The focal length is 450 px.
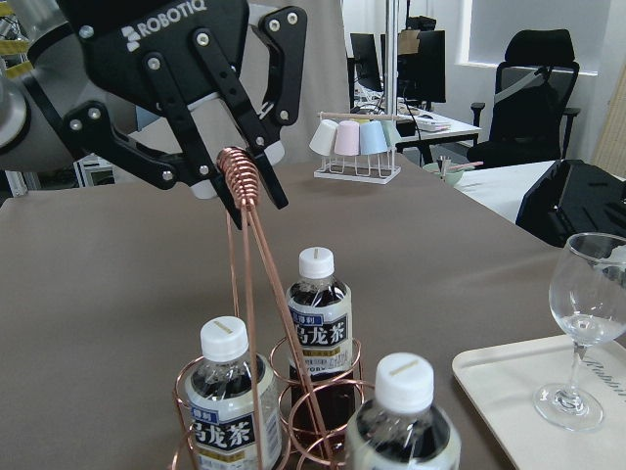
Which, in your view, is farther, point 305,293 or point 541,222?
point 541,222

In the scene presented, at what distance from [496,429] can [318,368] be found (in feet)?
0.704

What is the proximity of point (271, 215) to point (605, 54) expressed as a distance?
109.76 inches

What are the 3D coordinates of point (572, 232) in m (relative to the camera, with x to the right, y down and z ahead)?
(0.497, -0.002, 0.868)

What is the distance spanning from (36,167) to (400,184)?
100.8cm

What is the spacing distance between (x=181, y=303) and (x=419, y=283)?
1.301 feet

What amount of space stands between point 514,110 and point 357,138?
91.60 inches

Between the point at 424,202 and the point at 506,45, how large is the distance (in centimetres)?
342.8

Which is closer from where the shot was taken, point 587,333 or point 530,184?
point 587,333

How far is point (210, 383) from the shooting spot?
32.0cm

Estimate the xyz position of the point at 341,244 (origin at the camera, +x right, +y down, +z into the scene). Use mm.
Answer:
(56, 22, 915)

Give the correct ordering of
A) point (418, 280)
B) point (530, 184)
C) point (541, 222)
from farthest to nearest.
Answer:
point (530, 184) > point (541, 222) > point (418, 280)

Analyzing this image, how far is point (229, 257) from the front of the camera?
894mm

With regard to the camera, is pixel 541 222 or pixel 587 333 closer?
pixel 587 333

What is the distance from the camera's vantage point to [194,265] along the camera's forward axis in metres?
0.867

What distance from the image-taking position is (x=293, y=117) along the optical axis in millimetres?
257

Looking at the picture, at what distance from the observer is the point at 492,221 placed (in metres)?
0.970

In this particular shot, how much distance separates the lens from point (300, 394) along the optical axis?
44.1cm

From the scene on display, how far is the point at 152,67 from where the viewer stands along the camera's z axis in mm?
215

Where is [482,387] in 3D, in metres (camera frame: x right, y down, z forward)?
(0.199, 0.182, 0.534)

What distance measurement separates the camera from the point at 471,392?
52.5 centimetres

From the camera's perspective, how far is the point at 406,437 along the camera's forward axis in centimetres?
24.8

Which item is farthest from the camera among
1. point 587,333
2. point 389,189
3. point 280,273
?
point 389,189
